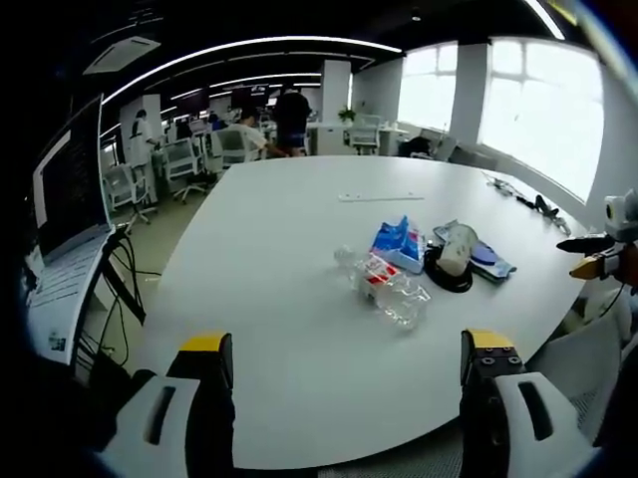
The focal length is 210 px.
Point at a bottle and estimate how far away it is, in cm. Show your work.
Position in the image: (397, 294)
Edge pixels: (369, 296), (395, 267)
Size in the image = √((395 − 369)² + (296 − 267)²) = 39 px
Real size ≈ 5.6 cm
Depth = focal length × real size ÷ size in the image = 210 × 5.6 ÷ 39 = 30.2 cm
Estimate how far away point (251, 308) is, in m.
0.293
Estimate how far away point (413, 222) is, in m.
0.528
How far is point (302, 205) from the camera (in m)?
0.572
